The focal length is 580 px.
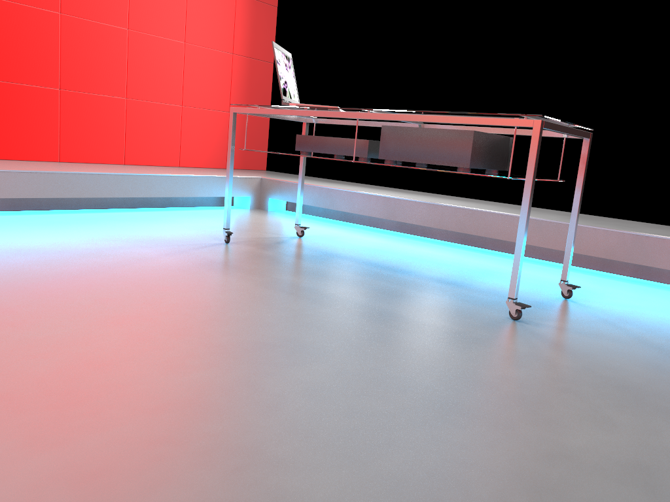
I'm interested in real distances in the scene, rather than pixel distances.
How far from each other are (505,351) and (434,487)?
2.59 ft

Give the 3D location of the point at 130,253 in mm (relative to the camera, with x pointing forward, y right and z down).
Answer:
(2499, -881, 10)

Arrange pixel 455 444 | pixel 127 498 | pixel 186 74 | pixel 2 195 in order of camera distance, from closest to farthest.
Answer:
pixel 127 498, pixel 455 444, pixel 2 195, pixel 186 74

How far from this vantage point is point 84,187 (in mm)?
3441

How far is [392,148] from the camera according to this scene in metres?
2.43

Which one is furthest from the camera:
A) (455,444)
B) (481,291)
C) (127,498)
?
(481,291)

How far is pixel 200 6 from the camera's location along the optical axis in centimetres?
473

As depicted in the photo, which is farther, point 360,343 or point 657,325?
point 657,325

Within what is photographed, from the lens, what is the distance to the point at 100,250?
98.2 inches

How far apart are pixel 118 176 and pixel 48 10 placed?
1294 mm

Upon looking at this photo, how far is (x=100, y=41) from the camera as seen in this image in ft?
13.6

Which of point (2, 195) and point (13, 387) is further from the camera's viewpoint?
point (2, 195)

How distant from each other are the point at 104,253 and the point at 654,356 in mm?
2081

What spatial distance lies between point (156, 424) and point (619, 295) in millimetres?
2190

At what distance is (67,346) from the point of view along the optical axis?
4.57ft

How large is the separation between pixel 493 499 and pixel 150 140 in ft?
14.0

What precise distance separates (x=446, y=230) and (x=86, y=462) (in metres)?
3.06

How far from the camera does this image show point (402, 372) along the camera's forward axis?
142 cm

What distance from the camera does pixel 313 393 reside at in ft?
4.12

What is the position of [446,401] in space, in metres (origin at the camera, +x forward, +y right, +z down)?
(1.28, 0.25, 0.33)

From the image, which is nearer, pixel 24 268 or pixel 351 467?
pixel 351 467

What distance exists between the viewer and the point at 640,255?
283cm

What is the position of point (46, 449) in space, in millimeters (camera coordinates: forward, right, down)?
(945, -470, 323)
